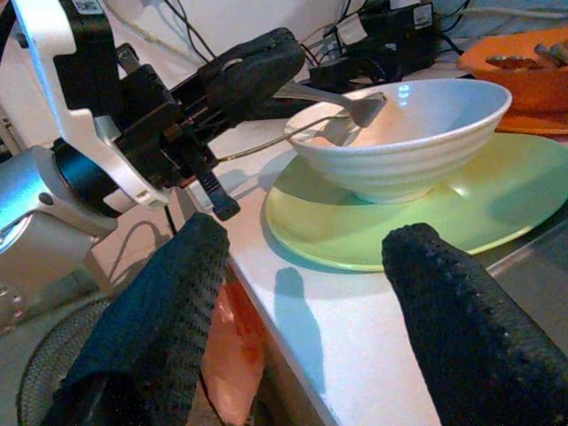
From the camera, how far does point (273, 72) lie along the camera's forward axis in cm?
18.4

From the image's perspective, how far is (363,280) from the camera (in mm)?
206

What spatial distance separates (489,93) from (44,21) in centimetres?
26.0

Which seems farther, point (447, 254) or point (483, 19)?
point (483, 19)

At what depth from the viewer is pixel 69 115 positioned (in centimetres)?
14.8

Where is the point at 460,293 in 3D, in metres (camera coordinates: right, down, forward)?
(0.034, 0.016, 0.067)

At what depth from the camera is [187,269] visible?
0.074m

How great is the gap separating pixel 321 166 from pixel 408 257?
0.146m

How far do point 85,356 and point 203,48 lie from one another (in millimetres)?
738

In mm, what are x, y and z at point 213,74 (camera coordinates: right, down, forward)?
(-36, -69, 186)

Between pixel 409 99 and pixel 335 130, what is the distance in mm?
69

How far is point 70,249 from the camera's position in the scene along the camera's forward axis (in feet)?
0.613

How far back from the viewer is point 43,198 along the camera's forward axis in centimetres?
17.3

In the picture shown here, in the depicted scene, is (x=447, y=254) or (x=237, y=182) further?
(x=237, y=182)

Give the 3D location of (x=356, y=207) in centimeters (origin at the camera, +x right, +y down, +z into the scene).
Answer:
(5.5, -0.1, 26.5)

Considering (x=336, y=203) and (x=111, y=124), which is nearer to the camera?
(x=111, y=124)

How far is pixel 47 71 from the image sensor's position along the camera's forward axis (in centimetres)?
13.3

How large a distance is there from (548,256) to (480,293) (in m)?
0.162

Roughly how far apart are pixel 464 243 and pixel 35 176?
22.7 centimetres

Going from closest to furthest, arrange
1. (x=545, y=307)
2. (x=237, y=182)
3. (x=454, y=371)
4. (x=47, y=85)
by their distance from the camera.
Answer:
(x=454, y=371) → (x=47, y=85) → (x=545, y=307) → (x=237, y=182)

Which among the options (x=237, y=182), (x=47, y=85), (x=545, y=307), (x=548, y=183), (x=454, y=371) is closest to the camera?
(x=454, y=371)

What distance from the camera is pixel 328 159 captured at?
215mm

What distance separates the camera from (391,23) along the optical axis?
0.603 m
